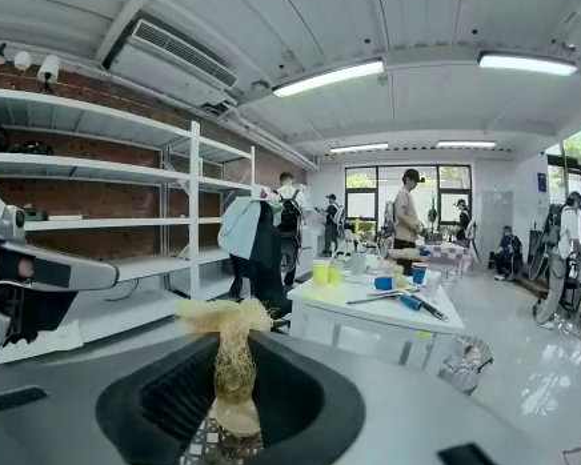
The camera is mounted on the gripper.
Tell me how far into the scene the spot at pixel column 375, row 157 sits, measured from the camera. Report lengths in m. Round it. around 5.00 meters
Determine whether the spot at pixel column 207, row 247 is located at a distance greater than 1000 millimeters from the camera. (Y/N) Y
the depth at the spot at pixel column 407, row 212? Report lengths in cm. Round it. around 245 centimeters
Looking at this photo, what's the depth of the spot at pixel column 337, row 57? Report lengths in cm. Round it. around 197 centimeters
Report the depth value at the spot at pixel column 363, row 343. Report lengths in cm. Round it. around 168 centimeters
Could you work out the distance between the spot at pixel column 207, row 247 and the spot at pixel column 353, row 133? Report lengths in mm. around 3445 millimeters
